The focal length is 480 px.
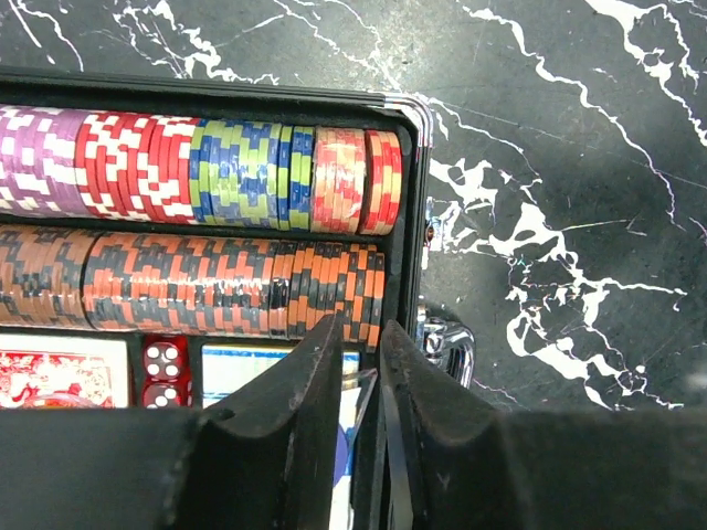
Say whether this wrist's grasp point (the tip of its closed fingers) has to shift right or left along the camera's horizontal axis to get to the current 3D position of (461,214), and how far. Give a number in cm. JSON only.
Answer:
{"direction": "right", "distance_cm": 4.8}

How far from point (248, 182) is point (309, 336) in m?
0.068

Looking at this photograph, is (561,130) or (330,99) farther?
(561,130)

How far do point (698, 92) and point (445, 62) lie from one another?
117 mm

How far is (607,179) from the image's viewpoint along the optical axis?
8.53 inches

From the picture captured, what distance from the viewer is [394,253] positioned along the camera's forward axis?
0.177 meters

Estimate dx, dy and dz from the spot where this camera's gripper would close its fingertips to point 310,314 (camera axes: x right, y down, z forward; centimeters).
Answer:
(-1.7, -0.1, 2.7)

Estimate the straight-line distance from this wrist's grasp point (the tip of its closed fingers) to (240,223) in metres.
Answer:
0.063

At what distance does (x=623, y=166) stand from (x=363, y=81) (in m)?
0.125

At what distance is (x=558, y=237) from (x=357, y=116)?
112 mm

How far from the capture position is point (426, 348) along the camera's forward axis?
0.196 meters

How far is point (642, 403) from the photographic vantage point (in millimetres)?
239

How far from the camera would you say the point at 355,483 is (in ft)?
0.700

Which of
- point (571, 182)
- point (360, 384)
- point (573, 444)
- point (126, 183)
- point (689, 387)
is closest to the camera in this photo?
point (573, 444)

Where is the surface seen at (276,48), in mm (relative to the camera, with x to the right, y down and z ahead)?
(-32, -91, 202)

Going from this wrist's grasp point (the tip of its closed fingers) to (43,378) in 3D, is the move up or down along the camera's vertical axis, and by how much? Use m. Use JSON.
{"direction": "down", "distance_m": 0.028}

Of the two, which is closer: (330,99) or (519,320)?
(330,99)

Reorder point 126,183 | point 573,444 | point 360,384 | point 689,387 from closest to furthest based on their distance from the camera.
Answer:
point 573,444 → point 126,183 → point 360,384 → point 689,387

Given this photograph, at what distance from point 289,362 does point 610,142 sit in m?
0.188

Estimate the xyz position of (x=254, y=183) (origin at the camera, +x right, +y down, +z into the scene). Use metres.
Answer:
(-0.034, -0.028, 0.166)

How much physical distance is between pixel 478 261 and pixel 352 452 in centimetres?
10.3

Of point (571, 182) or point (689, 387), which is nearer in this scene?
point (571, 182)

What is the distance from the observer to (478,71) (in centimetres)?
20.6

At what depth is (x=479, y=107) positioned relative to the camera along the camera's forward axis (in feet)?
0.686

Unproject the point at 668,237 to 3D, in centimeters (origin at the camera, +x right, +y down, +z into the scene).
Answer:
(15.1, -1.3, 22.3)

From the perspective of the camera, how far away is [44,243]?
0.576 feet

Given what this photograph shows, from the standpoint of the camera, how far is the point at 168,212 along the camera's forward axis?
17.3cm
